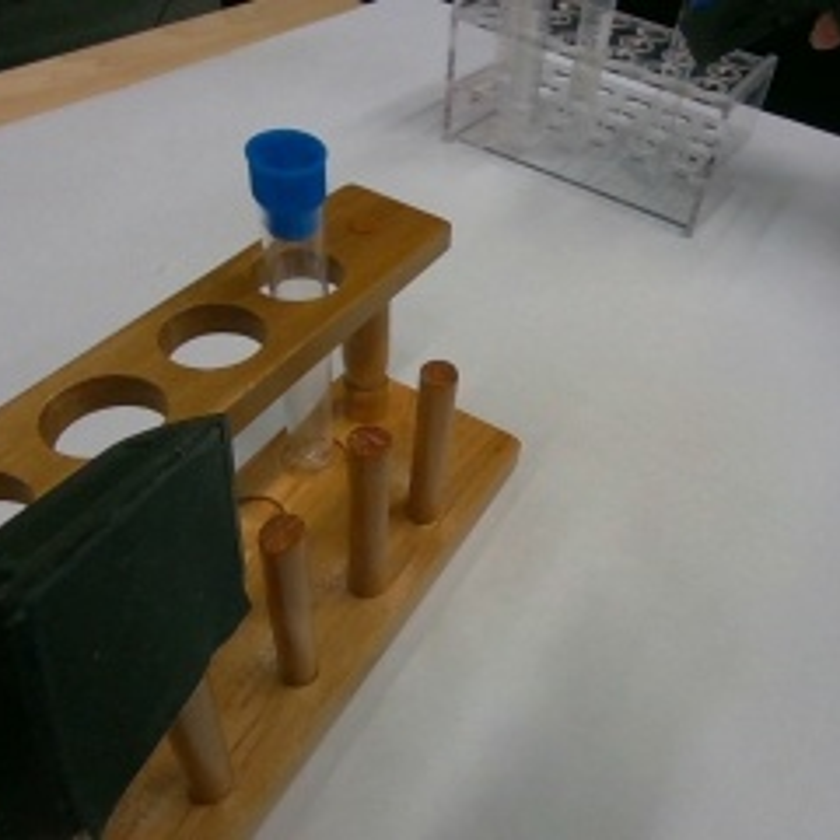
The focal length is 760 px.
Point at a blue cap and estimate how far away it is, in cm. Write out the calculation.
Location: (285, 152)
Edges: (285, 131), (285, 236)
Size in pixels = 236 - 131 = 105 px
True size ≈ 2.2 cm
Distance = focal length * true size / size in pixels = 760 * 2.2 / 105 = 15.9 cm
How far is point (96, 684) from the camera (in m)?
0.062
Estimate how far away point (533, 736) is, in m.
0.201
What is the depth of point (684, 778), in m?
0.198
